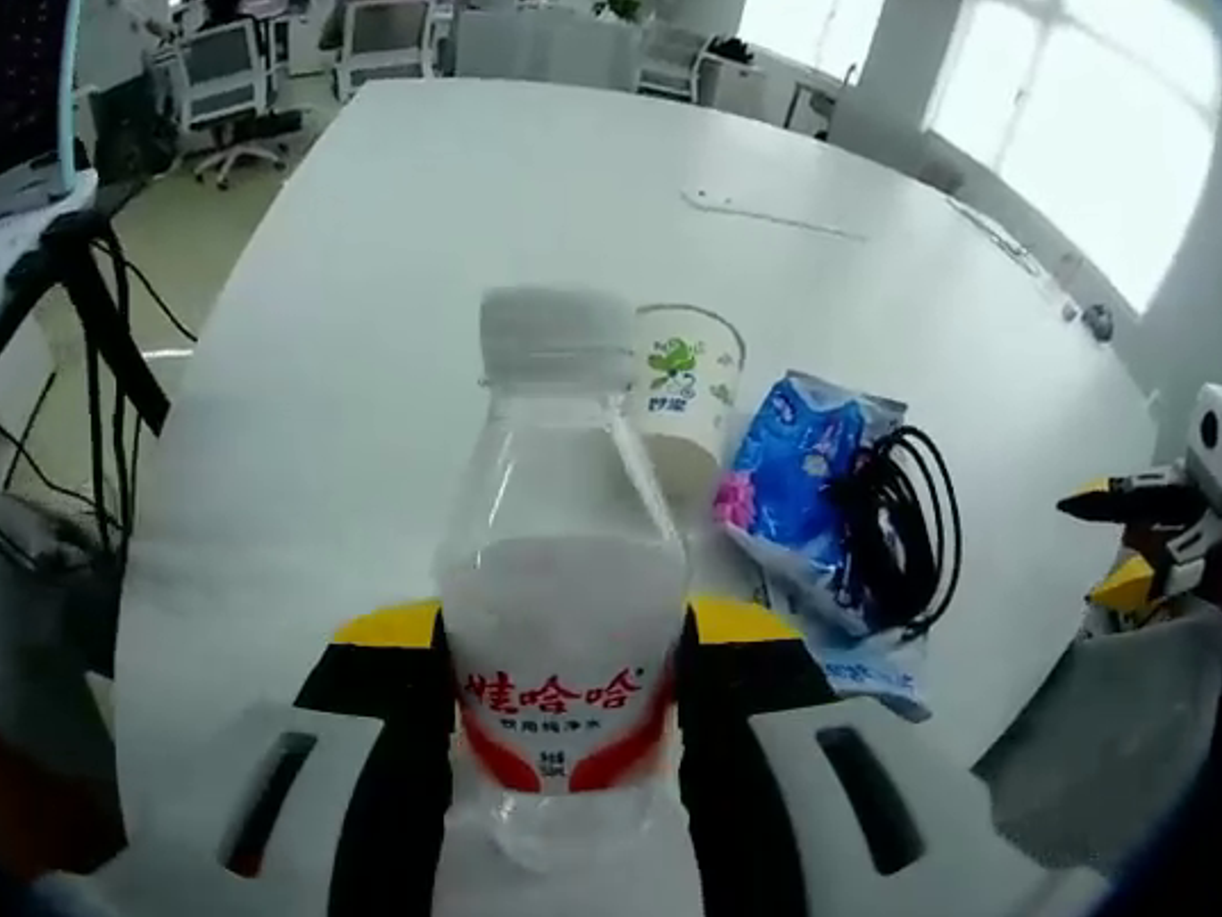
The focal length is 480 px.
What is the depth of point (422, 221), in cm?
38.6
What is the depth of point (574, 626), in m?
0.077
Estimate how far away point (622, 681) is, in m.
0.080
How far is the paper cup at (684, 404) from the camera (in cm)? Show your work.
Real size: about 9.8 cm
Edge pixels: (677, 499), (693, 306)
Size in pixels = sqrt((693 - 677)^2 + (499 - 306)^2) = 194 px
Depth = focal length * real size / size in pixels = 480 * 9.8 / 194 = 24.2 cm
